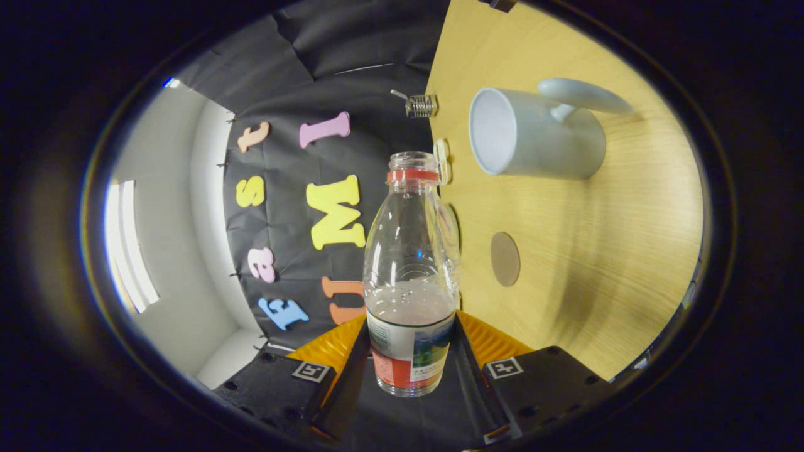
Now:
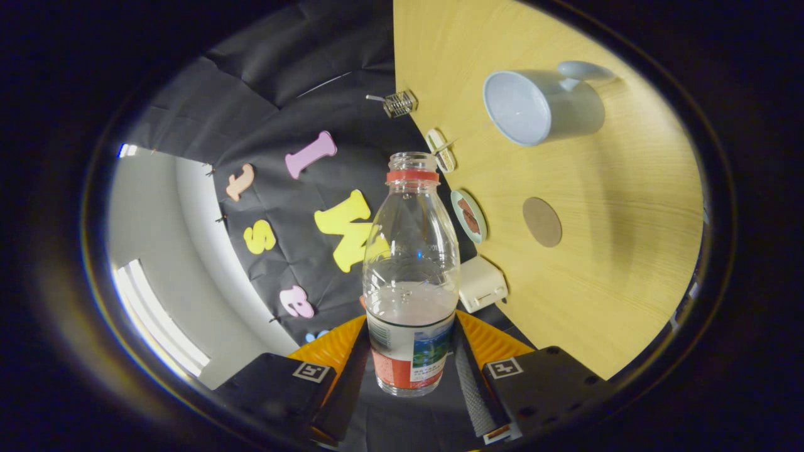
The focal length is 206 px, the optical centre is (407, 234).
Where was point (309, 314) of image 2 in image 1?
[269, 279]
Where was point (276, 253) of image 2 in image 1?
[259, 211]
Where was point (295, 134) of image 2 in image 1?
[319, 107]
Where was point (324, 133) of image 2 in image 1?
[344, 113]
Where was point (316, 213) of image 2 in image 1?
[310, 186]
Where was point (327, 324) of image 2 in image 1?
[283, 294]
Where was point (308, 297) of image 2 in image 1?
[274, 262]
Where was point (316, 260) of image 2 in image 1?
[294, 230]
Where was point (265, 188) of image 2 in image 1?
[272, 148]
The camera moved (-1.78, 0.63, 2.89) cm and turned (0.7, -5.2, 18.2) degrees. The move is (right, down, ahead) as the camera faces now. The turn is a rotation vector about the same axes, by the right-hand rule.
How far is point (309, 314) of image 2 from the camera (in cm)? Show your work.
In image 1: (269, 279)
Lens distortion: too large to triangulate
Depth: about 107.0 cm
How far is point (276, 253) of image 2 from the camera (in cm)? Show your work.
In image 1: (259, 211)
Lens distortion: too large to triangulate
Depth: about 99.5 cm
